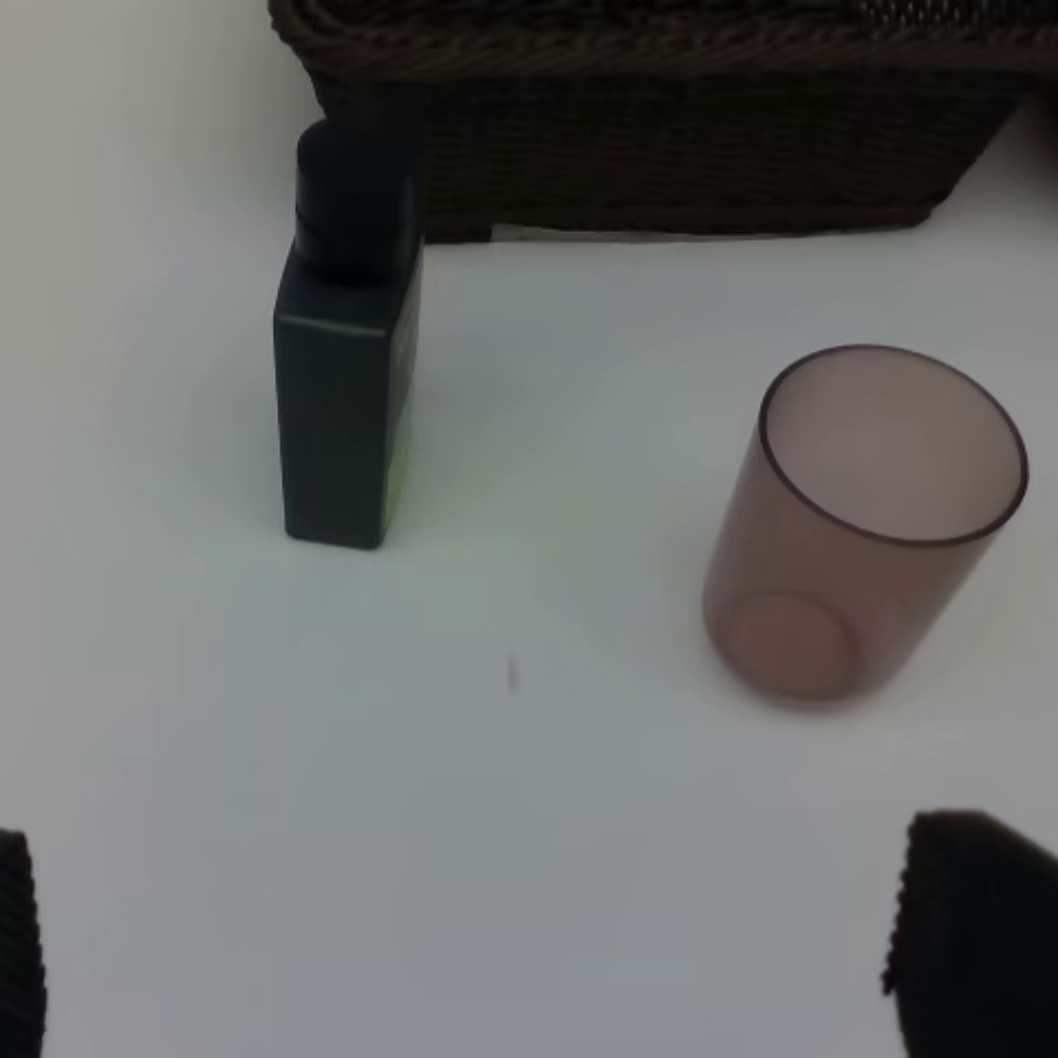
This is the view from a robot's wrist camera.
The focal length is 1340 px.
Would a 4.3 centimetres slot accommodate the mauve cup near column 882, row 479 widthwise? (yes/no)
Answer: no
how long is the mauve cup near column 882, row 479
Answer: 10.8 centimetres
Which is more close to camera, the mauve cup near column 882, row 479 or the dark basket near column 574, row 115?
Answer: the mauve cup
